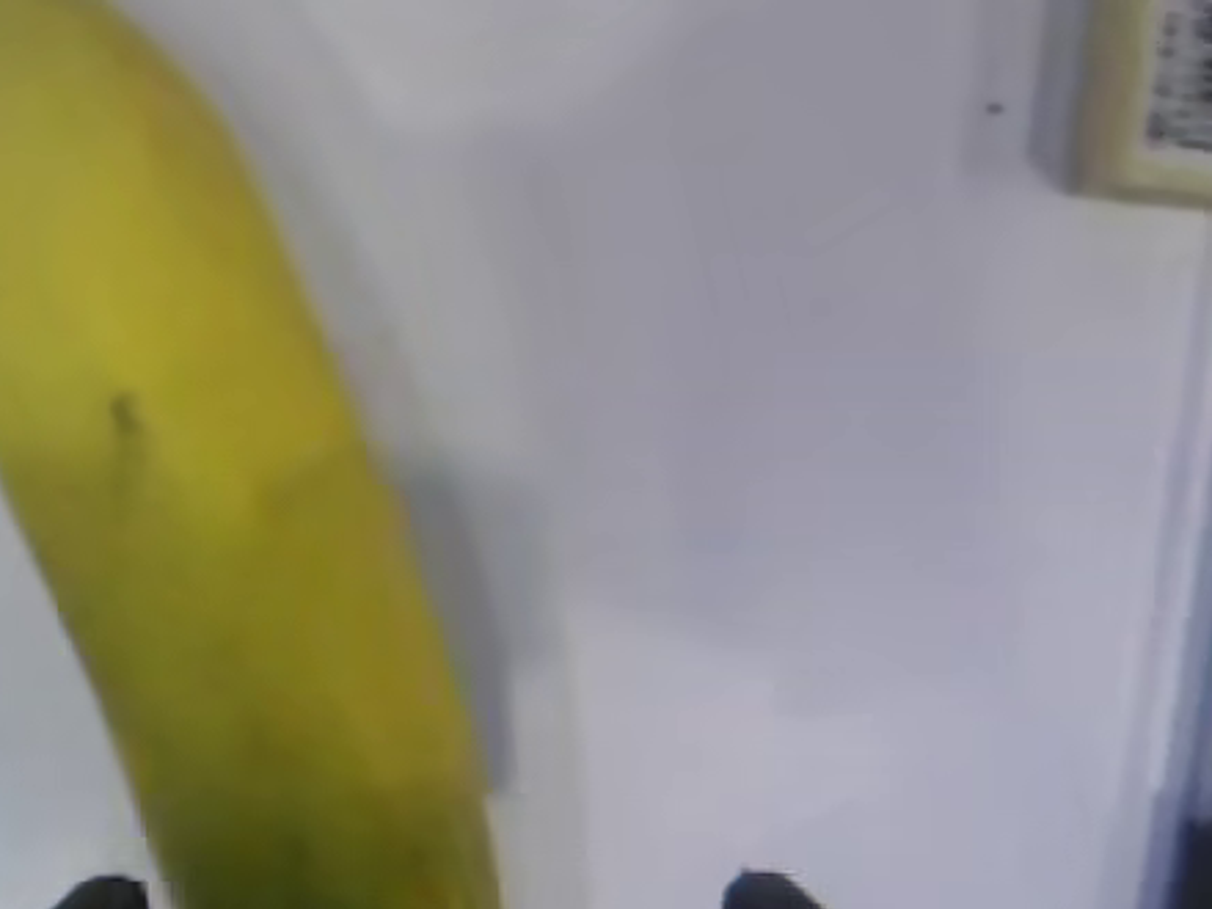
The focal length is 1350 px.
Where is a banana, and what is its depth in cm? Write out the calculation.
Location: (210, 521)
Edges: (94, 683), (429, 604)
Apparent size = sqrt((429 - 94)^2 + (683 - 604)^2) = 344 px
Real size: about 3.1 cm
Distance = focal length * real size / apparent size = 1350 * 3.1 / 344 = 12.2 cm
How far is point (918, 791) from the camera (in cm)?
16.3
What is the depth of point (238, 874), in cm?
11.9
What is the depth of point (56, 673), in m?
0.152
